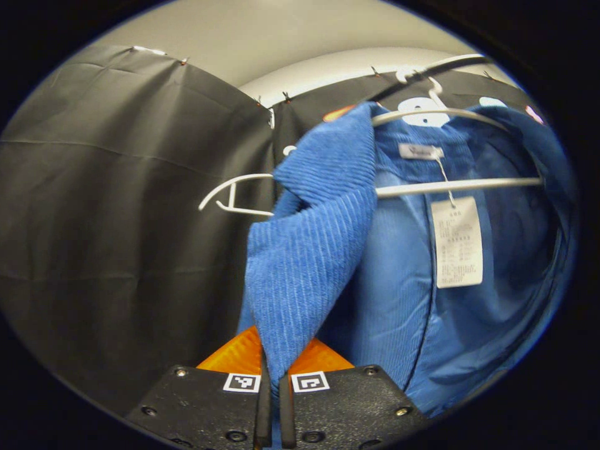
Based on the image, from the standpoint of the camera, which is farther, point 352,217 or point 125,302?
point 125,302

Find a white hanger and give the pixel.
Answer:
[458, 185]

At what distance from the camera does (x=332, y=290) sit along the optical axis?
10.1cm

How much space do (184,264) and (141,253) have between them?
0.487 feet

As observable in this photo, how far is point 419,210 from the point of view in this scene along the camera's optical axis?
156mm

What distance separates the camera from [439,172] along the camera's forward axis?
0.154 m

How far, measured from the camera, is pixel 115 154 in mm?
340

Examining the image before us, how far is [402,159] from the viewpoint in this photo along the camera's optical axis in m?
0.170

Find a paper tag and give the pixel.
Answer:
(456, 242)

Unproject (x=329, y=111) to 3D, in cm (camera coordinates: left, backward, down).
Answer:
(-14.9, -77.4, -58.6)

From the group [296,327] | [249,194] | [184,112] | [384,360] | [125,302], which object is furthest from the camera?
[249,194]

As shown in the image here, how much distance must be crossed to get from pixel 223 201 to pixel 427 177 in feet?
2.196

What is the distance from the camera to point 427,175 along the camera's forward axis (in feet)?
0.520

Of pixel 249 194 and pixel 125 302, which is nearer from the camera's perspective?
pixel 125 302

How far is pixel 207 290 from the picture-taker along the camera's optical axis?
1.925ft

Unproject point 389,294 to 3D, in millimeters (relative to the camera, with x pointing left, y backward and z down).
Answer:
(-68, -131, 57)

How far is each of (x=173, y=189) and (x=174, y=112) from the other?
338mm

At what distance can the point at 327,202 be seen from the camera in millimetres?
118

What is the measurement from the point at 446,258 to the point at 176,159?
707 mm
